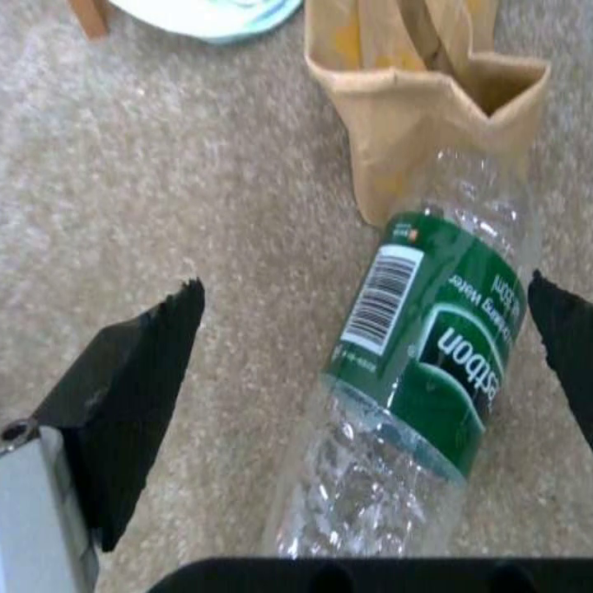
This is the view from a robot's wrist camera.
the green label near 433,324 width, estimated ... 5.5cm.
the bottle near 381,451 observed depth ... 13.2cm.
